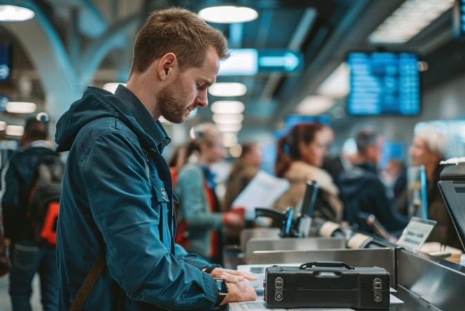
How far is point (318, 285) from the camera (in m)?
1.47
